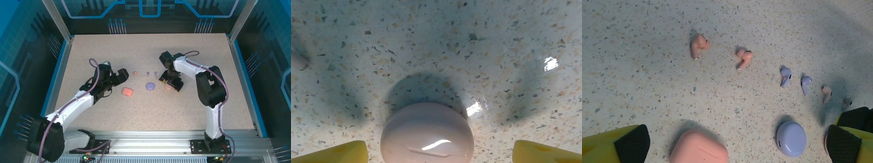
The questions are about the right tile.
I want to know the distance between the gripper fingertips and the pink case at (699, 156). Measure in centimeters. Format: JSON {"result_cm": 11.7}
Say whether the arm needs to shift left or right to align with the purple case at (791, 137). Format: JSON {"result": "right"}
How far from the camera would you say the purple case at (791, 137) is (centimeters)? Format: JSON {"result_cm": 25.8}
